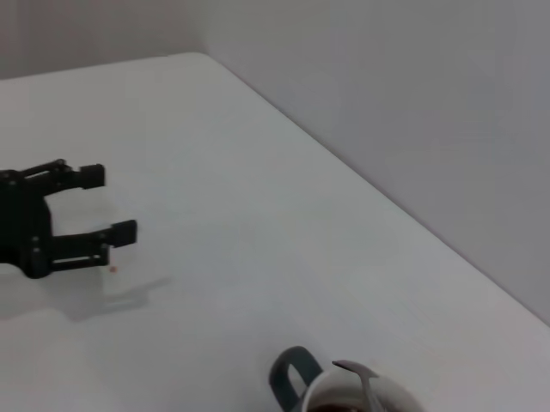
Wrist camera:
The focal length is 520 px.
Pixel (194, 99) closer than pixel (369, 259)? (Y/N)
N
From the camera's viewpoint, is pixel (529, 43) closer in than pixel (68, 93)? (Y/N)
Y
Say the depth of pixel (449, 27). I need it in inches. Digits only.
16.8
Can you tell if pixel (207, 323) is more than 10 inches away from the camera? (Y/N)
Y
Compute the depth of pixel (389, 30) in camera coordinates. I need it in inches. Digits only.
18.4
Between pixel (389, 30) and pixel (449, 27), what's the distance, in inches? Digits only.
2.3
